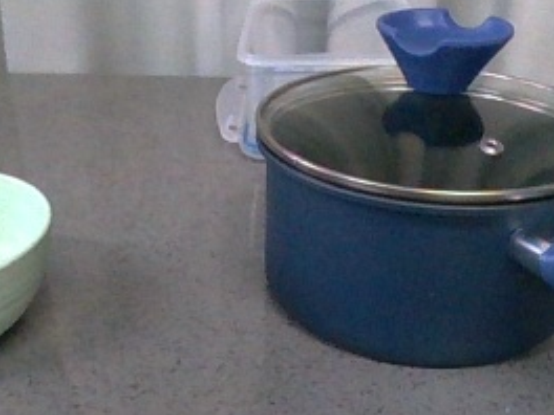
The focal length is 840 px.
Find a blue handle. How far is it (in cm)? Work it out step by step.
Pixel: (439, 53)
Edges: (391, 52), (498, 52)
Size in the image = 498 - 391 = 107 px
Physical size ≈ 4.7 cm
Distance = focal length × physical size / size in the image = 840 × 4.7 / 107 = 36.9 cm
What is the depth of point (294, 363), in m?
0.385
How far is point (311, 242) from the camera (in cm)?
37.8
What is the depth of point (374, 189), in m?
0.344
